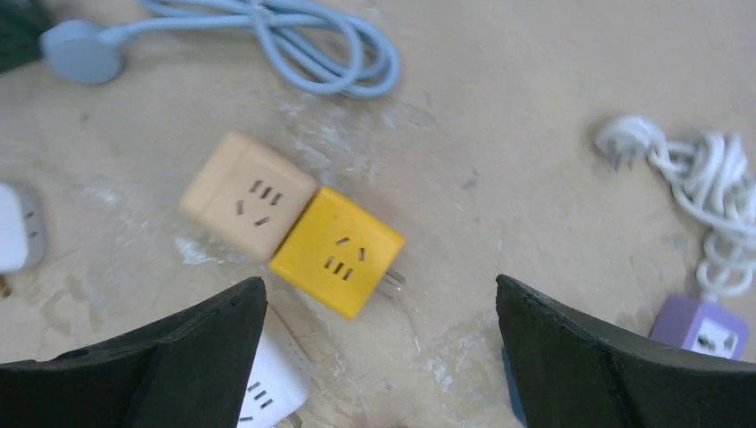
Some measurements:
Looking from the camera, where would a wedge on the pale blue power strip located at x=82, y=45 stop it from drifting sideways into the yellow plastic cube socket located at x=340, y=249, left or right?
right
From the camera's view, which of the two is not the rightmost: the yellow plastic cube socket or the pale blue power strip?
the pale blue power strip
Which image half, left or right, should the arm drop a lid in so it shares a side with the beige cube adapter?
left
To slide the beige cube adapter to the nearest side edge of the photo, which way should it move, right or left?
left
